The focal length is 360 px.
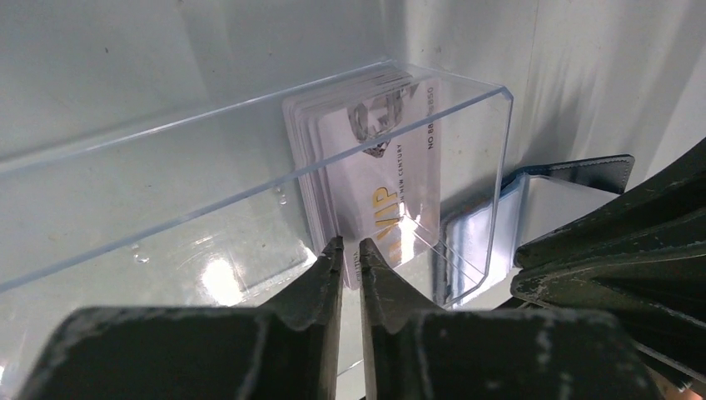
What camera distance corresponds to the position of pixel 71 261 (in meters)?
0.124

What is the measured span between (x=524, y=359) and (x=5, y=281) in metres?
0.160

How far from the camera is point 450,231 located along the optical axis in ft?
0.755

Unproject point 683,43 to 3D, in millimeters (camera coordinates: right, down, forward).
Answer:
(276, -132, 300)

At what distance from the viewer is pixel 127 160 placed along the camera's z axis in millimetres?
122

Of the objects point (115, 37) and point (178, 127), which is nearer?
point (115, 37)

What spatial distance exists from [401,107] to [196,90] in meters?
0.074

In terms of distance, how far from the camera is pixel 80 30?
0.332 ft

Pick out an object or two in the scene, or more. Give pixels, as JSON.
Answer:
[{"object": "clear plastic box", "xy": [250, 117]}]

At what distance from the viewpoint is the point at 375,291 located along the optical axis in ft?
0.294

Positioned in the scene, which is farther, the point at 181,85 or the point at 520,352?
the point at 181,85

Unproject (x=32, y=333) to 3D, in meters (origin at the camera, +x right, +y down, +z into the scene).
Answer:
(-0.120, 0.049, 0.132)

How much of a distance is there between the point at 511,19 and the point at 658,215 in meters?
0.116

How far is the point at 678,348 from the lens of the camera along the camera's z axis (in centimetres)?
13.9

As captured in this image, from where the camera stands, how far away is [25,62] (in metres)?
0.098

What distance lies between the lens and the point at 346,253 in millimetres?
153

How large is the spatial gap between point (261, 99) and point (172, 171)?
43mm

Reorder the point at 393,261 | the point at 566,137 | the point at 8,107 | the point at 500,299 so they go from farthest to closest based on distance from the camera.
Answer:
the point at 500,299, the point at 566,137, the point at 393,261, the point at 8,107
